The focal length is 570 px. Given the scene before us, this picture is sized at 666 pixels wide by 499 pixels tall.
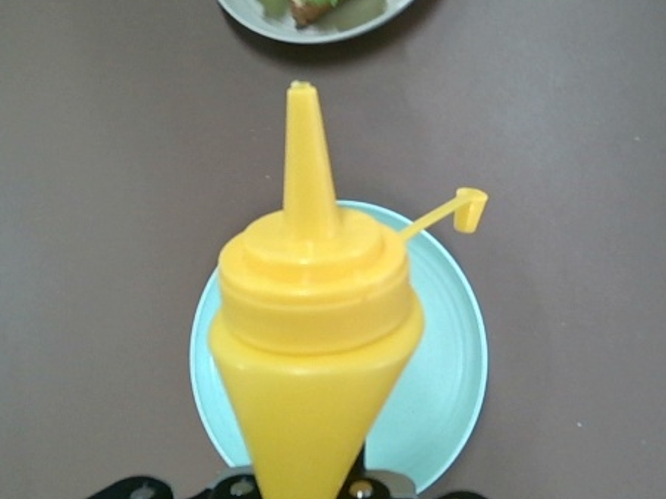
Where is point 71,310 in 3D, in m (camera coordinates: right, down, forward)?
(-0.207, 0.048, 0.466)

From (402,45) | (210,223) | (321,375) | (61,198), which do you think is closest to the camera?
(321,375)

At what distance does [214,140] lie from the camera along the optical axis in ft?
1.460

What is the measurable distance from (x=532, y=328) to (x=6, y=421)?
1.350 feet

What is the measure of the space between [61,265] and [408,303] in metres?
0.445

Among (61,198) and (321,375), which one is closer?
(321,375)

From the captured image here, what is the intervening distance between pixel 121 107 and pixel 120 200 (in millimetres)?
79

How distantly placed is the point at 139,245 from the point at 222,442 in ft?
0.548

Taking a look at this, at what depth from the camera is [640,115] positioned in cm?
35.0

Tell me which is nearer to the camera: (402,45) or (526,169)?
(526,169)

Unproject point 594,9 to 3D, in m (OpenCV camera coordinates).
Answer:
(0.175, -0.161, 0.368)

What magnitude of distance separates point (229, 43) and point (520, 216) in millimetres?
262

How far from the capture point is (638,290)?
33.8cm

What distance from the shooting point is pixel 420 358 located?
1.204ft

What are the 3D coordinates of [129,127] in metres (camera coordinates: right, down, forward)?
(-0.165, -0.099, 0.472)

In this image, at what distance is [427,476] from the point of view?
338mm

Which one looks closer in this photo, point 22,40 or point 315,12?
point 315,12

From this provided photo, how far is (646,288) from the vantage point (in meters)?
0.337

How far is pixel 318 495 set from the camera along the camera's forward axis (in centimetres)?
11.0

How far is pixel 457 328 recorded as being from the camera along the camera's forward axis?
0.355 meters

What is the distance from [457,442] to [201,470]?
0.189 metres

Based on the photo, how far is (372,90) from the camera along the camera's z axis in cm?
40.9

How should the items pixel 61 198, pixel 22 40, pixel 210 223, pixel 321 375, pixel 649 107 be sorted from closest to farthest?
pixel 321 375 < pixel 649 107 < pixel 210 223 < pixel 61 198 < pixel 22 40
